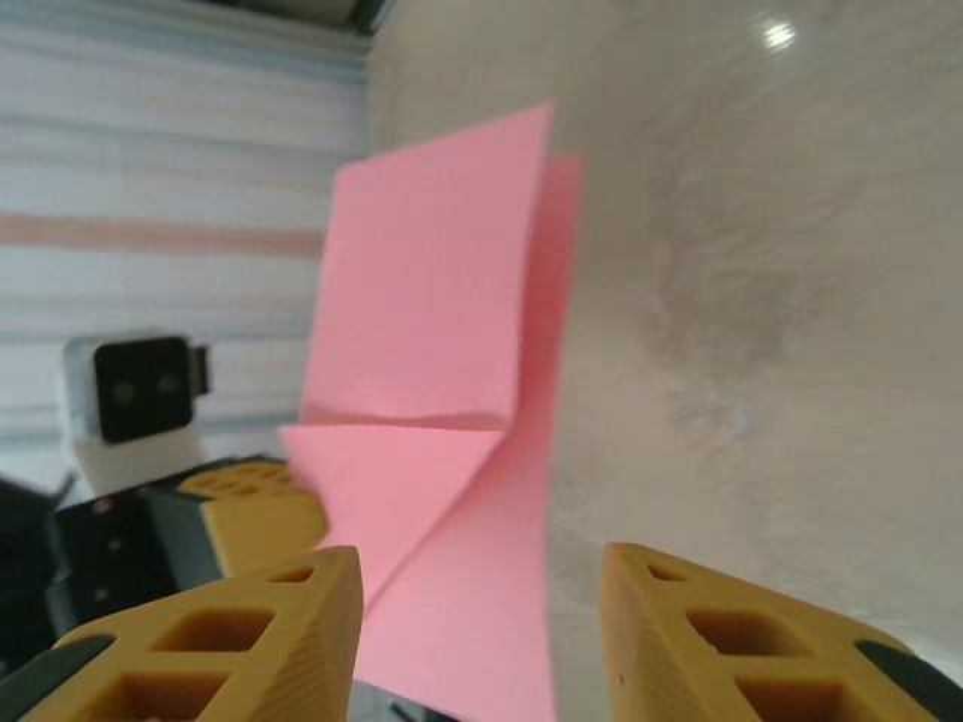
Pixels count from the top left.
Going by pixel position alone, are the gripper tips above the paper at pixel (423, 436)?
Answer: no
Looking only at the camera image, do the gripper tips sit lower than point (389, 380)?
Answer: yes
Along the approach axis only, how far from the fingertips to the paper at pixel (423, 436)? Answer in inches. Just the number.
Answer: 3
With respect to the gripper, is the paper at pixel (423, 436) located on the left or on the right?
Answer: left
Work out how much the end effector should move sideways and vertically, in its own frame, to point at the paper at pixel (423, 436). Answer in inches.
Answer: left 1, then down 1
